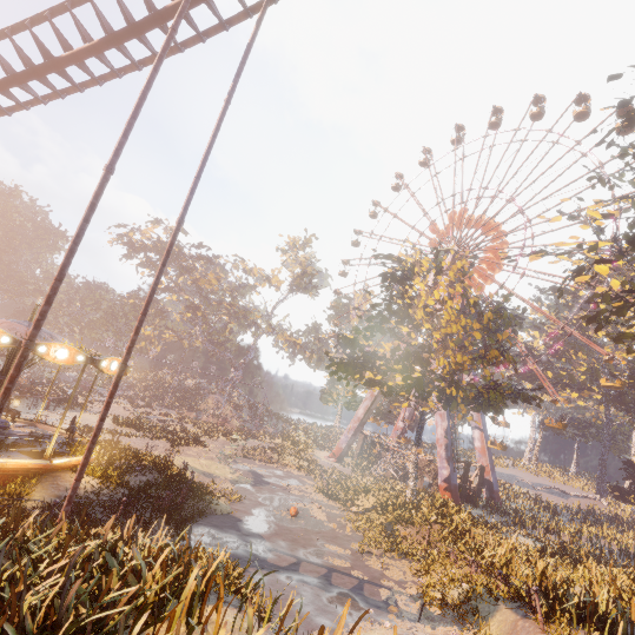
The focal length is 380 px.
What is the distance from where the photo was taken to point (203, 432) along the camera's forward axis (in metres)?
37.3

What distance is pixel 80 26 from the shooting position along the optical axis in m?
12.9

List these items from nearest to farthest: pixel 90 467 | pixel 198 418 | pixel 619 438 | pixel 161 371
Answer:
pixel 90 467 < pixel 198 418 < pixel 161 371 < pixel 619 438

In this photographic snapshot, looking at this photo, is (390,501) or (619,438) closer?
(390,501)

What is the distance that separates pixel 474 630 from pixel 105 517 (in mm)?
11986

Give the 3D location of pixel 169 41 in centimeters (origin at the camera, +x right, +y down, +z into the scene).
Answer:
(-350, -656, 934)

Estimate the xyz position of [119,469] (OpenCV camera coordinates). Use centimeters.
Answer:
(-861, 671, 1700)

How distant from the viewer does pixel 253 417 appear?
198 feet

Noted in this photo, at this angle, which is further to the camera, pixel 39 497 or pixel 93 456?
pixel 93 456

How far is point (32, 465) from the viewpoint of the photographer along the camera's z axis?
1249 centimetres

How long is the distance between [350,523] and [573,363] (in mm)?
49084

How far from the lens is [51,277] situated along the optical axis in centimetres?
7871

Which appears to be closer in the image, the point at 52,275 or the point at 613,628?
the point at 613,628

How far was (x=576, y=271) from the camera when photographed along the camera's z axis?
865 inches

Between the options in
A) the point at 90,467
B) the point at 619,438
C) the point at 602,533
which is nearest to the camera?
the point at 90,467

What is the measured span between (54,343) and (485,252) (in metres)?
41.1

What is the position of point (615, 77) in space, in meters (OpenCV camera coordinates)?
(16.85, -13.50, 20.48)

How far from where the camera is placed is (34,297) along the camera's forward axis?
79.8m

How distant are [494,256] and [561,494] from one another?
1470 inches

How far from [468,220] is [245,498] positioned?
39.8 m

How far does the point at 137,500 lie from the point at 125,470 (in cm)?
372

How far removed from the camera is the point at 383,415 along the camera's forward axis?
2554 inches

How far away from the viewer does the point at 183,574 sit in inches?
302
